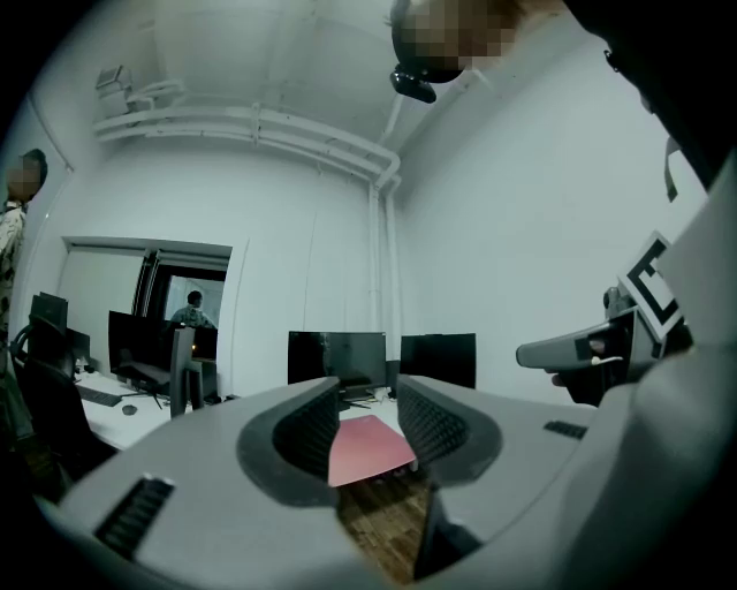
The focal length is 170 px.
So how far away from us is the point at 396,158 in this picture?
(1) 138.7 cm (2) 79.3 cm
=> 1
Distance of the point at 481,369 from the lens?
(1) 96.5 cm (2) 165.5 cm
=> 1
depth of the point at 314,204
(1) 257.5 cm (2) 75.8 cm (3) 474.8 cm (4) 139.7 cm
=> 4
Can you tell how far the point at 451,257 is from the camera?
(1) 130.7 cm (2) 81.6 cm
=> 1
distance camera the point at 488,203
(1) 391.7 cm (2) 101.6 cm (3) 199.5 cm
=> 2
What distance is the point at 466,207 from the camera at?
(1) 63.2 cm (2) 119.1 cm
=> 2
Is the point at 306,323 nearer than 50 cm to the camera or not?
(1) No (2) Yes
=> 1
